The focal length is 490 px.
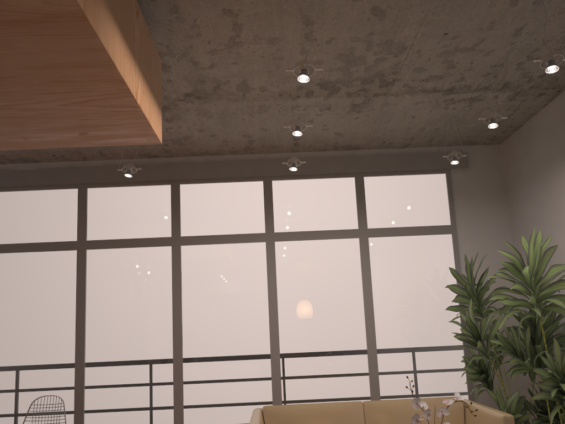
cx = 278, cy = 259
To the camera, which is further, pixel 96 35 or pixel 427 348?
pixel 427 348

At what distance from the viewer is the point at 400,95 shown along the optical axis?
4241mm

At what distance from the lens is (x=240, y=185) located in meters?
5.39

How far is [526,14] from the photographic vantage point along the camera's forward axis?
10.5 feet

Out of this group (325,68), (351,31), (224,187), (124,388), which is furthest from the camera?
(224,187)

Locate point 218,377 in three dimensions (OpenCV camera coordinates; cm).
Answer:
(-63, 123, 507)

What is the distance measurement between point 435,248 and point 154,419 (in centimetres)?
349

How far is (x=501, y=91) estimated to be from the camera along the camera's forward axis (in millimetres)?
4256

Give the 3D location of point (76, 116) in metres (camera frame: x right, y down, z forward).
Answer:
(-1.10, -0.78, 2.66)

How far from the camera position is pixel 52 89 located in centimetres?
236

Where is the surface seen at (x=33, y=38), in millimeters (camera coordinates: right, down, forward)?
(-991, -891, 1966)

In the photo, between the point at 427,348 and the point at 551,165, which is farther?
the point at 427,348

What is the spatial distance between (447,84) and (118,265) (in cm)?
368

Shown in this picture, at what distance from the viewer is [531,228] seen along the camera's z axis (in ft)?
16.2

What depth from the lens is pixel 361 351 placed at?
5.12m

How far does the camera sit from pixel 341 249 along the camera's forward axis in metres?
5.29

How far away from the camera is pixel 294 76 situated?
3842 millimetres

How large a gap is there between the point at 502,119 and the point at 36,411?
17.8 feet

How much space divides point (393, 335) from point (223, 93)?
9.72 ft

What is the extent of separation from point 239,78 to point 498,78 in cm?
213

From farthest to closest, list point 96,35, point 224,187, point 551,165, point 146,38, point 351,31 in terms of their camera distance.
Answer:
1. point 224,187
2. point 551,165
3. point 351,31
4. point 146,38
5. point 96,35

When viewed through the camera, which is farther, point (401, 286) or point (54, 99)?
point (401, 286)

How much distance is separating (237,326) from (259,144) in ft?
6.37
